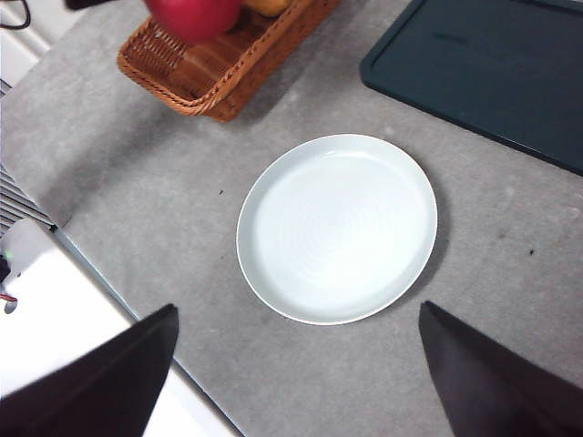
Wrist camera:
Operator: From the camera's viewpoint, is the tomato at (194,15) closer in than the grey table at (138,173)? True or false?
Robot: True
